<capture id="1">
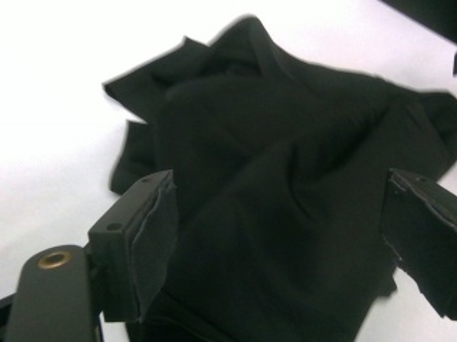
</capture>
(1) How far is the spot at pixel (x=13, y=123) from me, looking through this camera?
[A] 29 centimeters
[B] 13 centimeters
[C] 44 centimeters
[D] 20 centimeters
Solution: [D] 20 centimeters
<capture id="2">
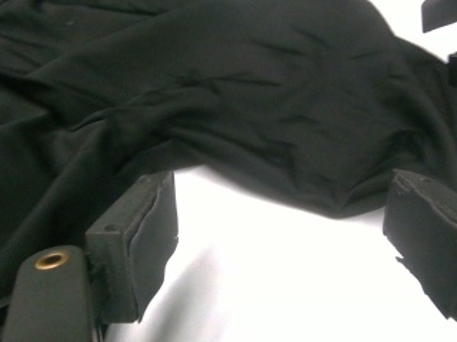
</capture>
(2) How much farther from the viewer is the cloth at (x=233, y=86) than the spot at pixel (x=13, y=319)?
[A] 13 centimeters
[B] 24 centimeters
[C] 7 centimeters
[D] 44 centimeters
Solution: [A] 13 centimeters
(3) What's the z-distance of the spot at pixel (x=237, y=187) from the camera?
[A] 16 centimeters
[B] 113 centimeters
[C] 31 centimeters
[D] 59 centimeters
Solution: [A] 16 centimeters
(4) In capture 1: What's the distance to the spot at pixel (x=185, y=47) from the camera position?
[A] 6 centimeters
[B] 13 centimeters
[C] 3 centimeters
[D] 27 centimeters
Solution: [D] 27 centimeters
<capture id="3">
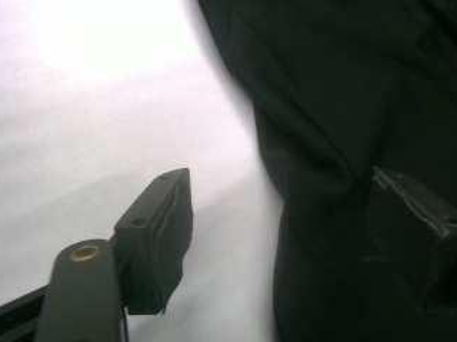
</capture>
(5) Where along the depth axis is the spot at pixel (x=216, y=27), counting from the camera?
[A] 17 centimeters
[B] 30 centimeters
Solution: [A] 17 centimeters
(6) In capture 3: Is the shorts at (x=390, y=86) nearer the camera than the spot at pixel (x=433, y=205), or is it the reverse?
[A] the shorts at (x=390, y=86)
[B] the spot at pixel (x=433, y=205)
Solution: [B] the spot at pixel (x=433, y=205)
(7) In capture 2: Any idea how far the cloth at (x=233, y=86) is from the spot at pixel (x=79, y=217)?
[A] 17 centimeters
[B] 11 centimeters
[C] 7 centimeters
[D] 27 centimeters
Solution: [B] 11 centimeters
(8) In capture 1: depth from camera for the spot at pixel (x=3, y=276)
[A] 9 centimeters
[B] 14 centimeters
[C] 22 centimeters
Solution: [B] 14 centimeters
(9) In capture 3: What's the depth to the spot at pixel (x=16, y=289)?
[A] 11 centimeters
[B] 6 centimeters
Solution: [A] 11 centimeters
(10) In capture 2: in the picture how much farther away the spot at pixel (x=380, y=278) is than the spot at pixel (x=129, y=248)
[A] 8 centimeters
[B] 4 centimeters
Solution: [A] 8 centimeters
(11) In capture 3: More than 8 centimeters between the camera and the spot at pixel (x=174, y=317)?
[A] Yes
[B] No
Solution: [A] Yes
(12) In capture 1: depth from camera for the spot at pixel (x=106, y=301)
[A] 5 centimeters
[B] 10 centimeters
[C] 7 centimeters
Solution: [C] 7 centimeters
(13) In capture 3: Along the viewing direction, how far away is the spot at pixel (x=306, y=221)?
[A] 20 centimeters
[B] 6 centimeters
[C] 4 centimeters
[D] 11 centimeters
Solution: [D] 11 centimeters
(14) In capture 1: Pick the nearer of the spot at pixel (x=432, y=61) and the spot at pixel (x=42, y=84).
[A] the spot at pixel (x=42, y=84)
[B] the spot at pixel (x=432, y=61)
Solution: [A] the spot at pixel (x=42, y=84)
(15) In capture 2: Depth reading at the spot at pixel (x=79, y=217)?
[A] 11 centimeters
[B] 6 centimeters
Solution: [A] 11 centimeters
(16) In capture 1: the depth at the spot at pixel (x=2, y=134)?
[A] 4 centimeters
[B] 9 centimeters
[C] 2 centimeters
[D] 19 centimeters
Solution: [D] 19 centimeters
